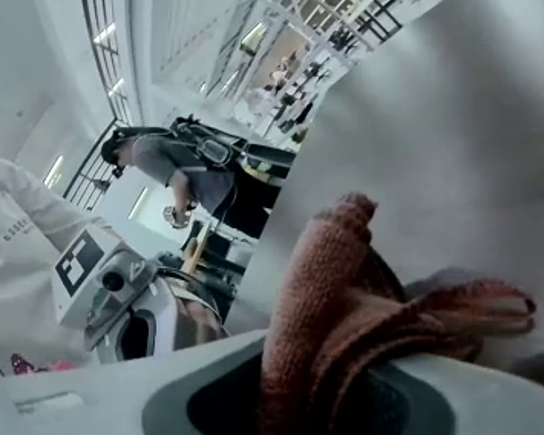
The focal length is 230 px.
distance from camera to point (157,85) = 323 centimetres.
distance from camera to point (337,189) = 25 centimetres.
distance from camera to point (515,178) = 8 centimetres.
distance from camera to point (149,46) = 245 centimetres.
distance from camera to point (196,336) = 18 centimetres.
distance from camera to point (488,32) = 13 centimetres.
